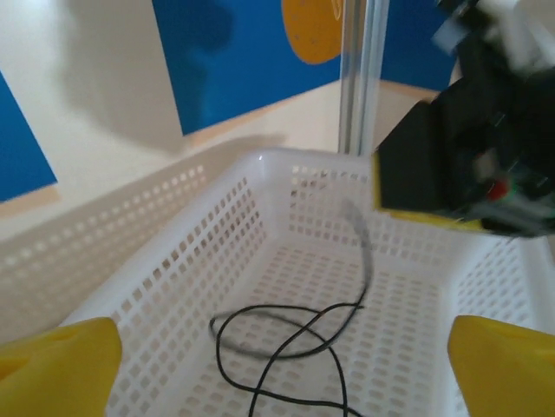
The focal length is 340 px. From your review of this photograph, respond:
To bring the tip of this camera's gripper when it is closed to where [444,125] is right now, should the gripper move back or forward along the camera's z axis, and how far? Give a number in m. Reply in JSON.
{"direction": "forward", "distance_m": 0.052}

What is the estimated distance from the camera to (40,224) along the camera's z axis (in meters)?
0.30

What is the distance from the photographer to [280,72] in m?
0.41

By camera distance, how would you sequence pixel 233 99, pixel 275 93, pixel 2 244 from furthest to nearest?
1. pixel 275 93
2. pixel 233 99
3. pixel 2 244

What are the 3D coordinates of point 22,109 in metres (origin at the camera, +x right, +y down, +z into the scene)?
(-0.195, -0.075, 0.258)

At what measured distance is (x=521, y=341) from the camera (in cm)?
7.4

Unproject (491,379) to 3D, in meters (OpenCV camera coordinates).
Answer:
(0.048, 0.039, 0.077)

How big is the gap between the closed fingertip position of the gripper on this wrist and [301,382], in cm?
19.9

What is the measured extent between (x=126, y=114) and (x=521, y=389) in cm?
33.1

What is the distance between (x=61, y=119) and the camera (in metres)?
0.28

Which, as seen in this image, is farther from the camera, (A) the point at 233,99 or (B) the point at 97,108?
(A) the point at 233,99

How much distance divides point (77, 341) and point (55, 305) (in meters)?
0.33

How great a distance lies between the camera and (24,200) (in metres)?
0.28

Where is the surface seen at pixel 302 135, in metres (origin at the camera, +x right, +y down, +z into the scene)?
(0.034, -0.103, 0.484)

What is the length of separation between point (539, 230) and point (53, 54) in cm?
33.0

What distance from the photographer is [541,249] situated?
229mm

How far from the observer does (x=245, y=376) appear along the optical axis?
0.27 metres

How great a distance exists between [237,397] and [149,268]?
118 mm

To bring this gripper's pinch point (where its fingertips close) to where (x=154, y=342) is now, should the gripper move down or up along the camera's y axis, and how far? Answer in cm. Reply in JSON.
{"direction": "down", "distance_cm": 6.5}

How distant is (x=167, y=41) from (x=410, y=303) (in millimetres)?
328

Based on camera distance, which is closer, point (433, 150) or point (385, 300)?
point (433, 150)

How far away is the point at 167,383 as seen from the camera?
26.0cm

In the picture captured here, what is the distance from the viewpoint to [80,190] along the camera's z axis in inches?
12.27

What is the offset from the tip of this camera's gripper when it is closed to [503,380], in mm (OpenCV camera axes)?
(47, 2, -21)

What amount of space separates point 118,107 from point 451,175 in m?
0.28

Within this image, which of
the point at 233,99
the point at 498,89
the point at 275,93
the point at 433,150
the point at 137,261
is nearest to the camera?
the point at 498,89
